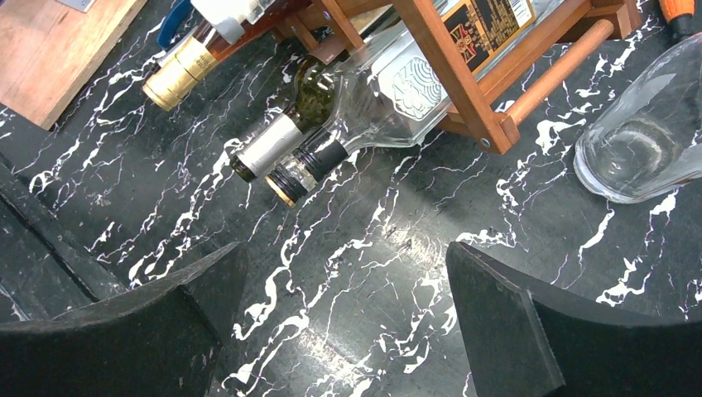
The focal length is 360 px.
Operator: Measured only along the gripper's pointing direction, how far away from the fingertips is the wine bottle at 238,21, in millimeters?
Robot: about 147 millimeters
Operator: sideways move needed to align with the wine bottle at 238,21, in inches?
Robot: left 2.6 inches
